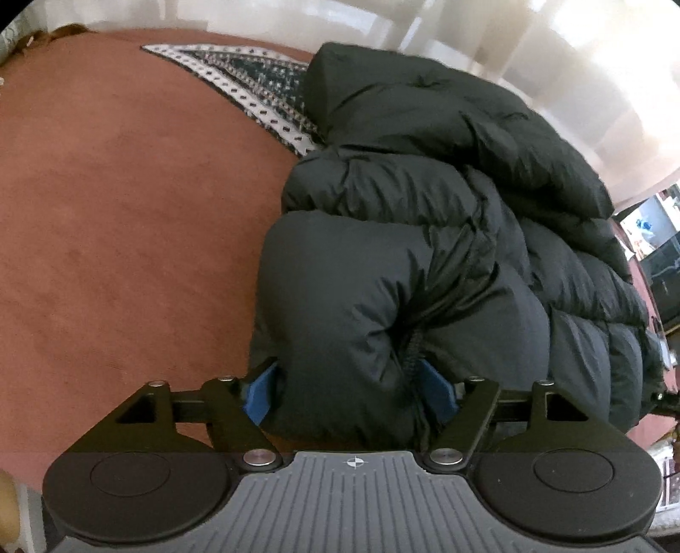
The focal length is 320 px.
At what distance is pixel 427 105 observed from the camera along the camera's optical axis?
23.0cm

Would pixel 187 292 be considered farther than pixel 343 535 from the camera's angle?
Yes

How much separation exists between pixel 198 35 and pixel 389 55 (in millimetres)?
385

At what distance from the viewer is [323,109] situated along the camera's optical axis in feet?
0.90

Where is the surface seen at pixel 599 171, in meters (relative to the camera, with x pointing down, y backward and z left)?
(-0.312, -0.599, -0.674)

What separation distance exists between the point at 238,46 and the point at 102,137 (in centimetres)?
31.4

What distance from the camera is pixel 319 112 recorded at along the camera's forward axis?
285mm

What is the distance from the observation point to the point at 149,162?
0.22 metres

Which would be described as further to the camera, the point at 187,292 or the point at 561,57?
the point at 561,57

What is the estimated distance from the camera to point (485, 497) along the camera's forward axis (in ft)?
0.15

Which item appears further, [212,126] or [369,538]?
[212,126]

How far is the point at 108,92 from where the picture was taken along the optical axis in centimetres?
24.0

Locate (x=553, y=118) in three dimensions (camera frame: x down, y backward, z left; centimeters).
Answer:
(-37.1, -51.0, -45.3)

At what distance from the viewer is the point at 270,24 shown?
0.41 m

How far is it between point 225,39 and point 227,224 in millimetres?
447

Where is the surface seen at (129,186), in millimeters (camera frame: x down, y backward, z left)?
(-82, -201, 172)

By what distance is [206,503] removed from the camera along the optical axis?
44mm

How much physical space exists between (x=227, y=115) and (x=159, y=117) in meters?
0.07

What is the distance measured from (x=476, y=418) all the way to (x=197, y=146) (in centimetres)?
29.3

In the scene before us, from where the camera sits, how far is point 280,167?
0.27 meters

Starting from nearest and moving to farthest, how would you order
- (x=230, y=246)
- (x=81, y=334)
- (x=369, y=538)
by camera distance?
(x=369, y=538) < (x=81, y=334) < (x=230, y=246)

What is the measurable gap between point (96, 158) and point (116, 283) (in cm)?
13.9

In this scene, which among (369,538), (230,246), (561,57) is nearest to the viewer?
(369,538)
